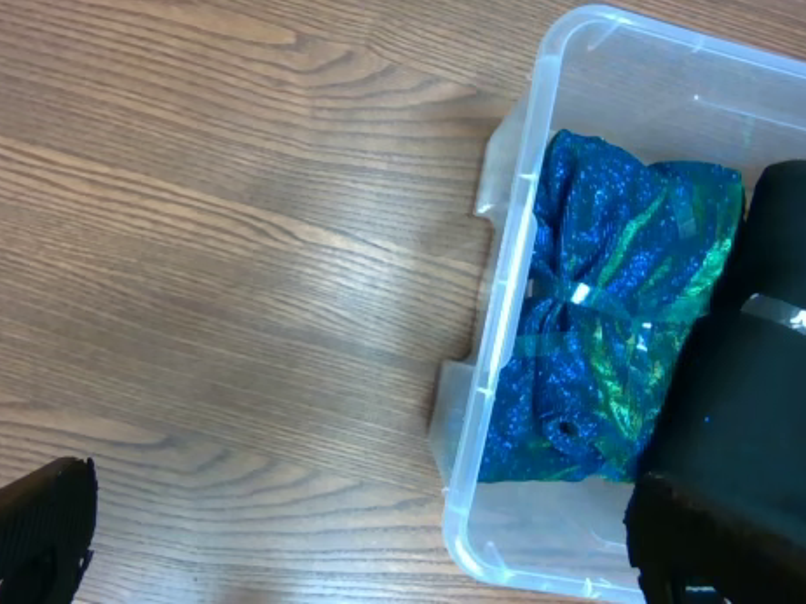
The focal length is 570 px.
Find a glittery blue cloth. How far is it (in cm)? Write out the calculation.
Position in the image: (637, 220)
Edges: (576, 479), (647, 166)
Size in the image = sqrt((647 - 576)^2 + (479 - 166)^2) = 321 px
Real size: about 19.5 cm
Depth = focal length * real size / size in the image = 570 * 19.5 / 321 = 34.6 cm
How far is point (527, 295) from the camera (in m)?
0.328
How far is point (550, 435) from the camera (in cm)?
32.9
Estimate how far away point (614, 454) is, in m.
0.332
